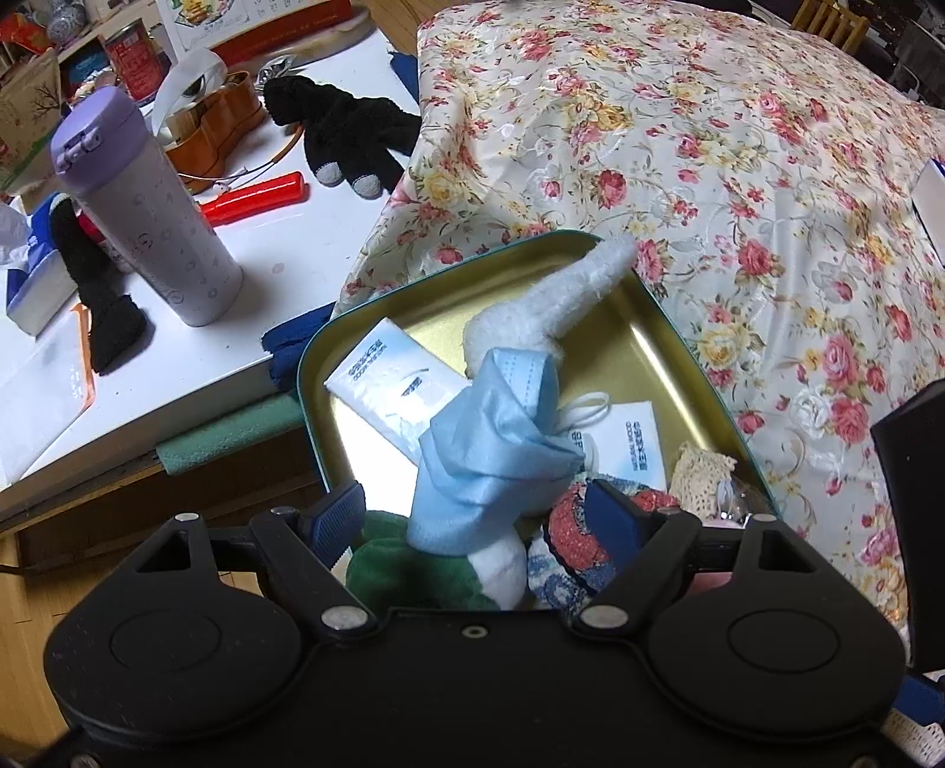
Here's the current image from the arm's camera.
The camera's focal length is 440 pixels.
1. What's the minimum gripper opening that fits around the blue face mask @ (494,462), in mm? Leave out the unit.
58
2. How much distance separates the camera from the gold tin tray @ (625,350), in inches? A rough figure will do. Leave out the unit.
10
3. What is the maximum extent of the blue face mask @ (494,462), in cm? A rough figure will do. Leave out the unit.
8
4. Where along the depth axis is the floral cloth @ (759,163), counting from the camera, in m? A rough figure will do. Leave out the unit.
0.22
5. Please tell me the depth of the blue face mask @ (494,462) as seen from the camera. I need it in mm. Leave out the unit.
144
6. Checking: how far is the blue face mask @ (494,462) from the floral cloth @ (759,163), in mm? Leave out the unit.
262
